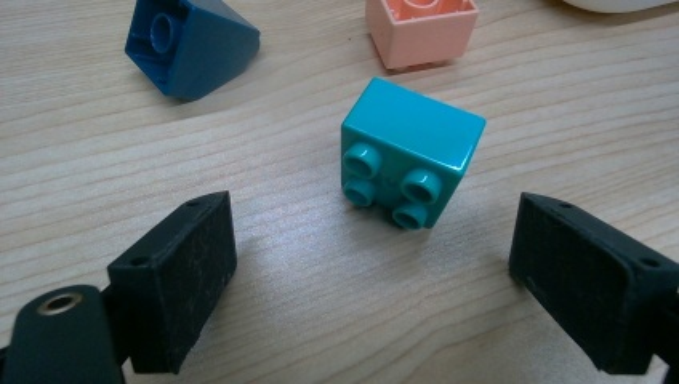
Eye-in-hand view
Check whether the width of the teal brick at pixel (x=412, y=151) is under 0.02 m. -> No
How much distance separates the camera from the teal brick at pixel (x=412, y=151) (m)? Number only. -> 0.083
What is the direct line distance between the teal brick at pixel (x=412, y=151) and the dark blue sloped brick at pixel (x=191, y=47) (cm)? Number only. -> 8.4
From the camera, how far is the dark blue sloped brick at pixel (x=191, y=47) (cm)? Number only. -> 11.6
